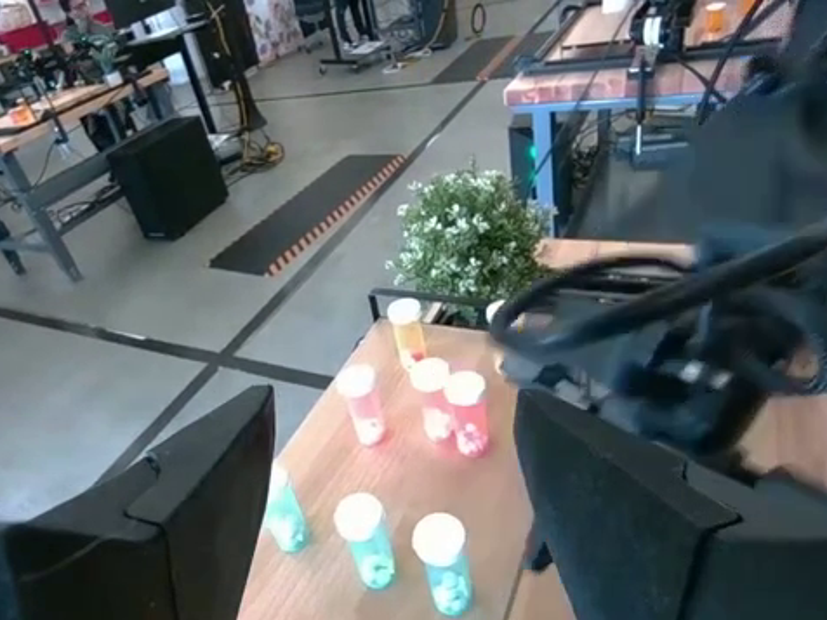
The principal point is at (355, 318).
Prompt: how far is the pale blue-green medicine bottle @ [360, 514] from the camera along each axis (x right, y down, z forward)? give three numbers in mm.
Response: (3, 110, 314)

